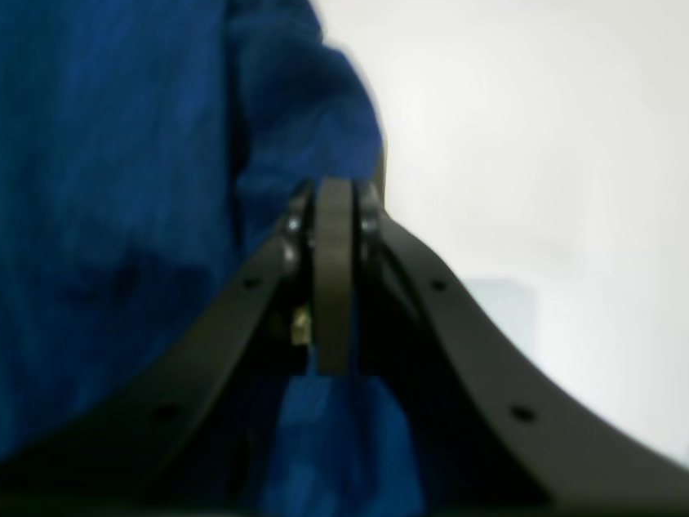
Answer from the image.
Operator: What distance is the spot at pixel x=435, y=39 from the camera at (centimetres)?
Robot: 14.9 centimeters.
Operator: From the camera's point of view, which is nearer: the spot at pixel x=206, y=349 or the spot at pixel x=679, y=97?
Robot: The spot at pixel x=206, y=349.
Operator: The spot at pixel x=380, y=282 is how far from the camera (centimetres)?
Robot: 8.9 centimeters.
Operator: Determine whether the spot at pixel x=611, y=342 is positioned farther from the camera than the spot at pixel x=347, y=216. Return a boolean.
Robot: True
